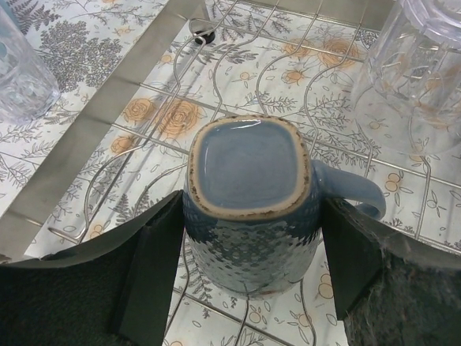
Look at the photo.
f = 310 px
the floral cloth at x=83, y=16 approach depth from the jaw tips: 11 inches
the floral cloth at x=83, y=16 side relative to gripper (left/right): left
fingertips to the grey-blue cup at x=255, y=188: 2 inches
